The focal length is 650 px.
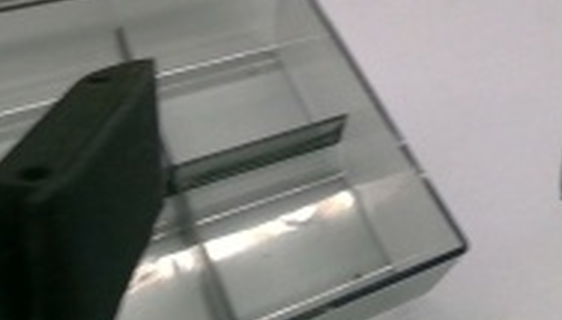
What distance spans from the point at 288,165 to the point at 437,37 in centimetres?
9.6

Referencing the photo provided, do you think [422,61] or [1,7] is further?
[422,61]

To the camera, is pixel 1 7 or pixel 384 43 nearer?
pixel 1 7

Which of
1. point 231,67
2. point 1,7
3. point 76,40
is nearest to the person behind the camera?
point 1,7

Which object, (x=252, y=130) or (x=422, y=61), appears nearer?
(x=252, y=130)

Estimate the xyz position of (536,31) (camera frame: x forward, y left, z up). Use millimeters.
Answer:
(283, -116, 58)

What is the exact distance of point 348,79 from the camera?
0.20 m

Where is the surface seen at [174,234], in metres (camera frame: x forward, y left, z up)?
(0.213, 0.033, -0.023)

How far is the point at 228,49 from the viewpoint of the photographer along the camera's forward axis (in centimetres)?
25.3

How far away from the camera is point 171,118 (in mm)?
236

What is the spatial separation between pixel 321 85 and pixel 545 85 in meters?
0.11

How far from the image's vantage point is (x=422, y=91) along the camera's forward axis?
10.11 inches

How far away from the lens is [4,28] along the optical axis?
208 millimetres

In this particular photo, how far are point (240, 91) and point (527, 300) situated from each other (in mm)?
125

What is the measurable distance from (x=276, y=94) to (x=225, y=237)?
6.2 cm

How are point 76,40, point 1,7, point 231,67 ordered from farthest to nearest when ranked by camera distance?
point 231,67 → point 76,40 → point 1,7

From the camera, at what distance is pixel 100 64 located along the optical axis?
9.35 inches

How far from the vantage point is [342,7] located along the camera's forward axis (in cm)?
27.6

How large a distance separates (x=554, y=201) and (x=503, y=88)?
0.05m

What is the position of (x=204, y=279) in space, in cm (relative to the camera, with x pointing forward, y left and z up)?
(20.7, 2.3, -3.6)

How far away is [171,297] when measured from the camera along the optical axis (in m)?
0.20

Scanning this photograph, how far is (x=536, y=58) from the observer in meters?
0.28

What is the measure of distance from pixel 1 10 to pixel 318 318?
13.3cm
